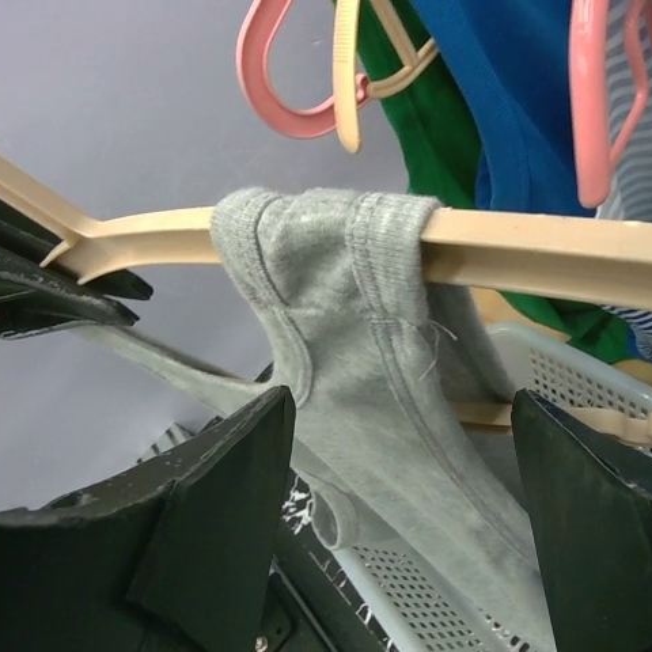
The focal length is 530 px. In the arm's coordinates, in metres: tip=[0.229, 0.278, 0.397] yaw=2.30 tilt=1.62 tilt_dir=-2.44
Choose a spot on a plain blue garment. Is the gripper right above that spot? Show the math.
Plain blue garment: pixel (501, 48)
Going straight down, the gripper lands at: (396, 401)
Offset right in the picture ≈ 0.059 m
Offset up in the picture ≈ 0.234 m
Picture right, in the arm's axes = (cos(yaw), sin(yaw)) = (cos(2.30), sin(2.30)) = (-0.666, 0.746)
Picture up, in the arm's axes = (-sin(yaw), cos(yaw)) = (-0.746, -0.666)
Move = offset right · picture right + offset up · picture up = 0.059 · (-0.666, 0.746) + 0.234 · (-0.746, -0.666) = (-0.214, -0.112) m
Goal = tip + move = (0.229, 0.278) + (-0.214, -0.112) = (0.015, 0.166) m
Distance to move = √((-0.214)² + (-0.112)²) = 0.242 m
Lined up (within 0.02 m)? 0.242 ≥ 0.02, so no
